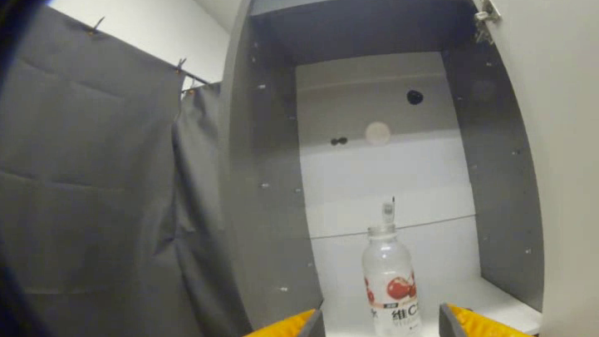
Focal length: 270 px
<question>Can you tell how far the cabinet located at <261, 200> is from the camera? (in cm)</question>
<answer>The cabinet located at <261, 200> is at a depth of 15.9 centimetres.</answer>
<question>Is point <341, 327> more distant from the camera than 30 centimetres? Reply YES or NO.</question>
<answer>NO</answer>
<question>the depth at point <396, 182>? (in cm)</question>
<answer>The camera's distance to point <396, 182> comes out to 23.9 centimetres.</answer>
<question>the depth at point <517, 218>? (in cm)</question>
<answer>The depth of point <517, 218> is 13.1 centimetres.</answer>
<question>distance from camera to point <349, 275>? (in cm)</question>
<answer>Along the camera's viewing axis, point <349, 275> is 23.5 centimetres out.</answer>
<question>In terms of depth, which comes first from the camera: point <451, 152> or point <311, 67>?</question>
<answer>Comparing point <451, 152> and point <311, 67>, the smaller distance from the camera belongs to point <451, 152>.</answer>
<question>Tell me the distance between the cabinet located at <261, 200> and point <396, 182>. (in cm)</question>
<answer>The actual distance between the cabinet located at <261, 200> and point <396, 182> is close to 14.1 centimetres.</answer>
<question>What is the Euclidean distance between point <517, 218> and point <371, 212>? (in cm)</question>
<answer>The distance from point <517, 218> to point <371, 212> is 13.4 centimetres.</answer>
